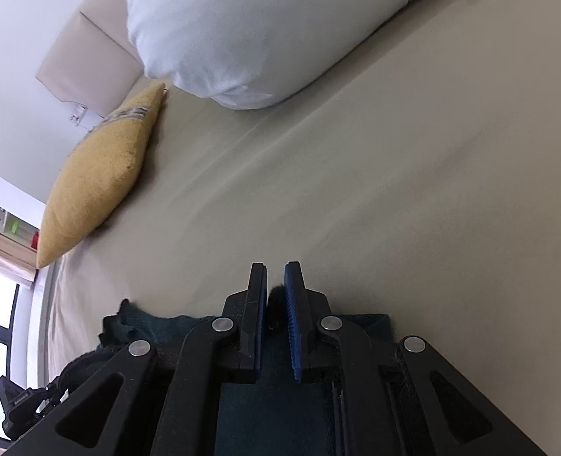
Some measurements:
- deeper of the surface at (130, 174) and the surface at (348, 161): The surface at (130, 174).
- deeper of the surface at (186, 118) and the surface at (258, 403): The surface at (186, 118).
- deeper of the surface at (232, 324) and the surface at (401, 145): The surface at (401, 145).
